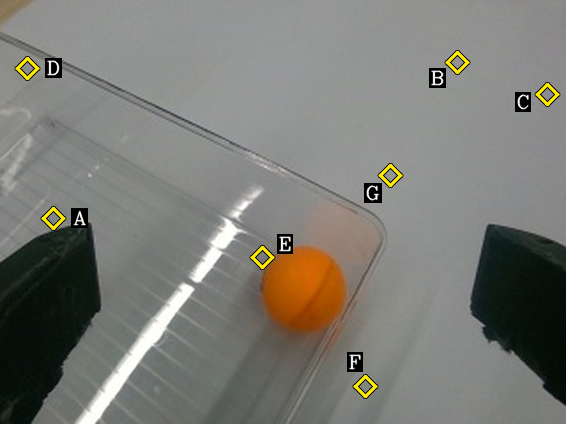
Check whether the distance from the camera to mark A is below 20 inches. yes
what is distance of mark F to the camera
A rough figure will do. 8 inches
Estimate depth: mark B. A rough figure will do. 12 inches
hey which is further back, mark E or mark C mark C
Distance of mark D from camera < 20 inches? yes
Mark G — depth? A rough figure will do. 10 inches
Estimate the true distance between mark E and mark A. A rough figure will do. 5 inches
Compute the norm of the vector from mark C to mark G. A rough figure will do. 5 inches
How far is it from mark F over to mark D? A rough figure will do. 10 inches
